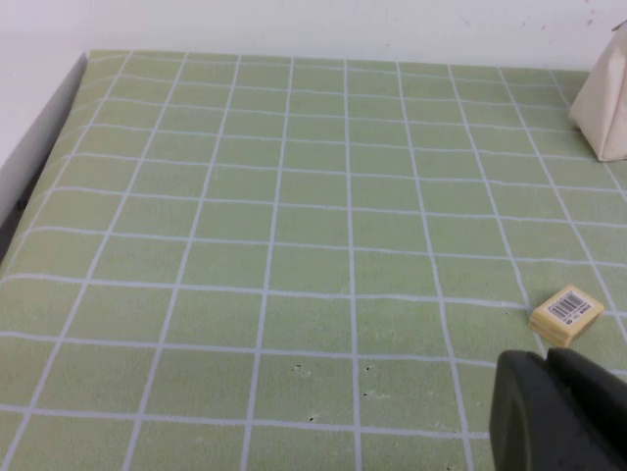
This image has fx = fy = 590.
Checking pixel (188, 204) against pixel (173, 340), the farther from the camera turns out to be pixel (188, 204).
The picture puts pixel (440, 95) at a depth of 509 millimetres.
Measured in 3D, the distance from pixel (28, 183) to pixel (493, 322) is 332 millimetres.
